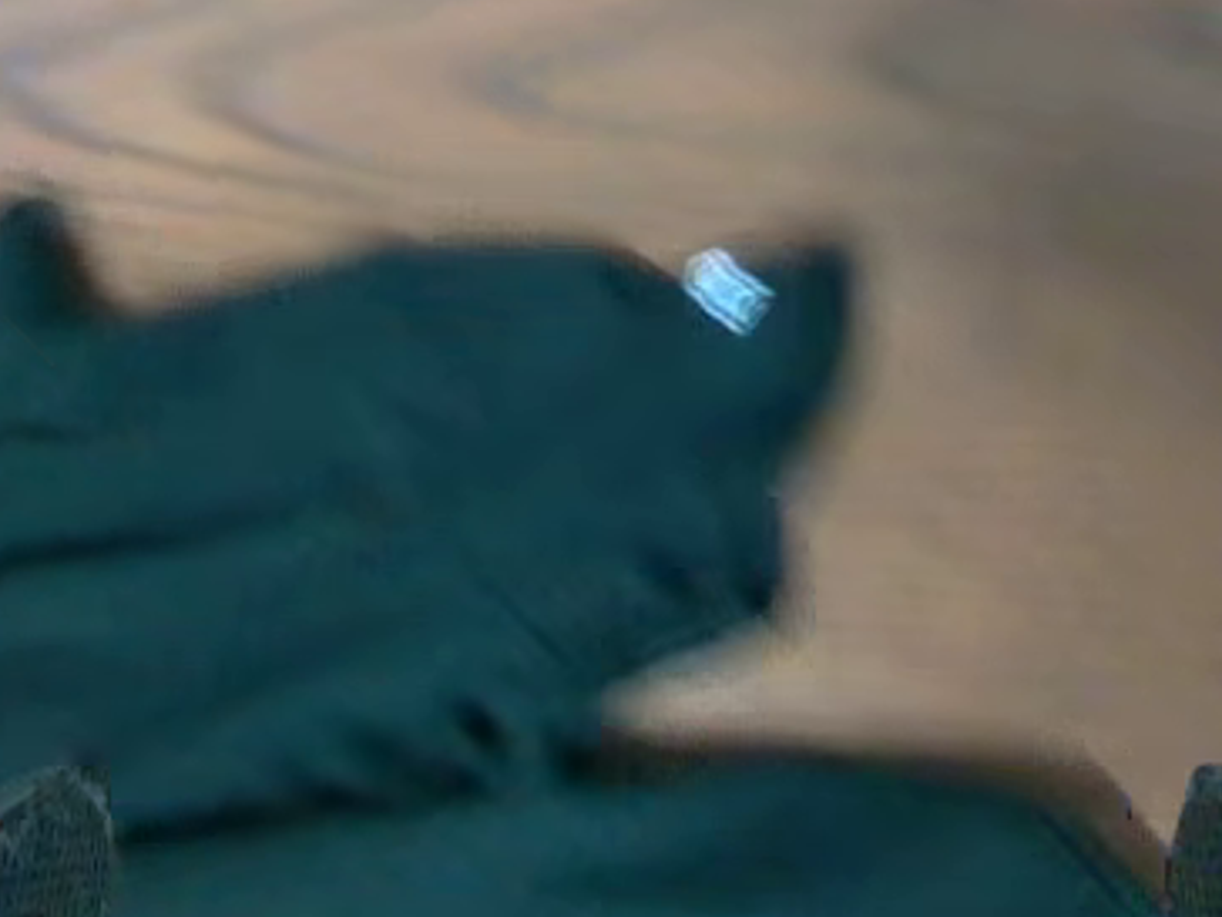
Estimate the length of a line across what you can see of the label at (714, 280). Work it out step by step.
True size ≈ 3.1 cm
Edge pixels: (689, 259), (761, 320)
Size in the image = √((761 - 689)² + (320 - 259)²) = 94 px
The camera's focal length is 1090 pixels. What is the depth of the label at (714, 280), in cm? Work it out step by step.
Depth = focal length · true size / size in the image = 1090 · 3.1 / 94 = 35.9 cm
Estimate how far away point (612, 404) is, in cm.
34.5
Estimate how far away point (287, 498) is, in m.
0.359
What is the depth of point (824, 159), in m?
0.350
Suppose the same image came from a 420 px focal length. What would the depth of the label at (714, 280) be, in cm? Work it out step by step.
Depth = focal length · true size / size in the image = 420 · 3.1 / 94 = 13.9 cm
